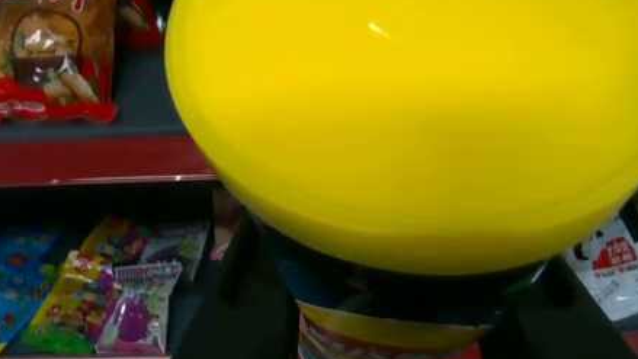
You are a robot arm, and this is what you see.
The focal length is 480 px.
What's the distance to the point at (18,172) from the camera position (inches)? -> 17.3in
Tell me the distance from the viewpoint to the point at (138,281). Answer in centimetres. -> 76.4cm
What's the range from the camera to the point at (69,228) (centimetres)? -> 89.0cm
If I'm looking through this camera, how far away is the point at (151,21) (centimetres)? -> 55.5cm
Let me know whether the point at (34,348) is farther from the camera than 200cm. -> no
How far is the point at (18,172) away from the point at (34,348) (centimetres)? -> 41.3cm
